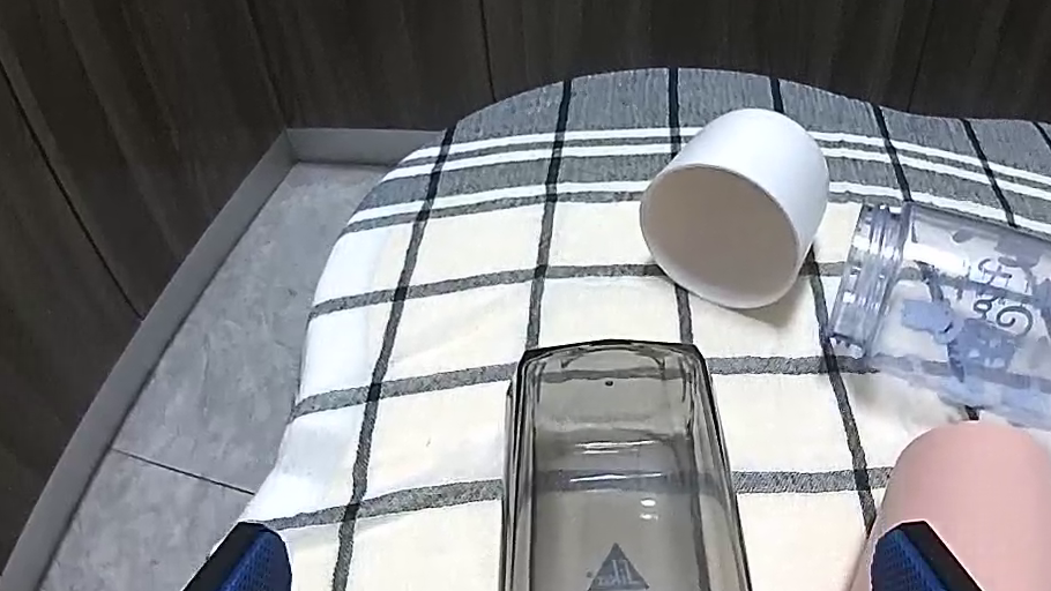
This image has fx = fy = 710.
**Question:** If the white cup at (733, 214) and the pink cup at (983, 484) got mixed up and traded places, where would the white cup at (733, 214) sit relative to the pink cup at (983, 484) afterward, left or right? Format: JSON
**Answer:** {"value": "right"}

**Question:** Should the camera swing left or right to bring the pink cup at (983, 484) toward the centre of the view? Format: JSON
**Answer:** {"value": "right"}

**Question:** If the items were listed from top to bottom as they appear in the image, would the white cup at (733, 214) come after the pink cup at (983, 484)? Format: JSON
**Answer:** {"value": "no"}

